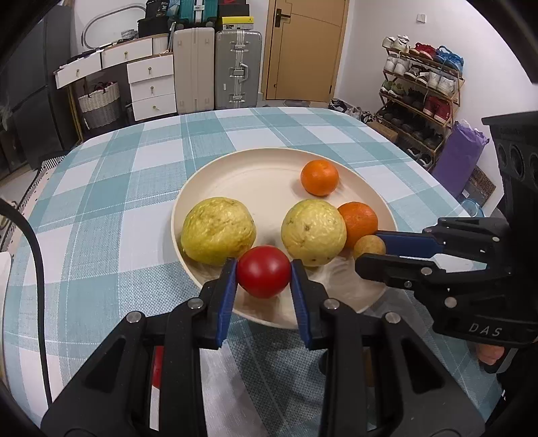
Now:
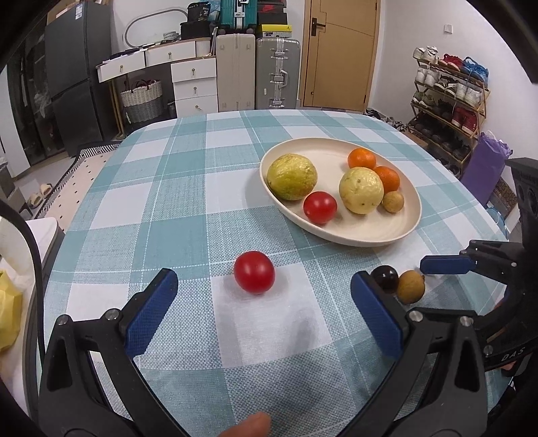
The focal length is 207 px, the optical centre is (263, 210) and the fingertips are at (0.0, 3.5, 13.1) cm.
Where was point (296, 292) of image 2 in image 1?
[216, 389]
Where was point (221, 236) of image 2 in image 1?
[133, 306]
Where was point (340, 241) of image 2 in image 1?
[280, 327]
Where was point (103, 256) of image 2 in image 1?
[36, 320]
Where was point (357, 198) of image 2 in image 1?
[304, 253]
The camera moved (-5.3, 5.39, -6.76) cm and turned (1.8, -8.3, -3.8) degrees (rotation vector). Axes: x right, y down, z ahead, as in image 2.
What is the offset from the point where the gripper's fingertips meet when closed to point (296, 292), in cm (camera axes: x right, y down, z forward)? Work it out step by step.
In image 1: (216, 389)
Lens distortion: too large to triangulate
Estimated depth ≈ 17.8 cm
Right of the camera ≈ 3.0 cm
Down from the camera ≈ 7.5 cm
Offset = (right, down, depth) − fingertips = (3.0, 7.5, 17.8) − (0.0, 3.5, 13.1) = (3.0, 4.0, 4.7) cm
Between the fingers? no
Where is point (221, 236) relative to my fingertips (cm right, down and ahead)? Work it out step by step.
In image 1: (133, 306)
Lens distortion: too large to triangulate
Estimated depth ≈ 22.3 cm
Right of the camera = (x − centre x) × depth / focal length = (221 − 263) × 22.3 / 207 = -4.5 cm
Down from the camera = (y − centre y) × depth / focal length = (236 − 210) × 22.3 / 207 = 2.8 cm
Offset = (right, down, depth) − fingertips = (-4.5, 2.8, 22.3) − (0.0, 3.5, 13.1) = (-4.5, -0.7, 9.2) cm
Between the fingers? no
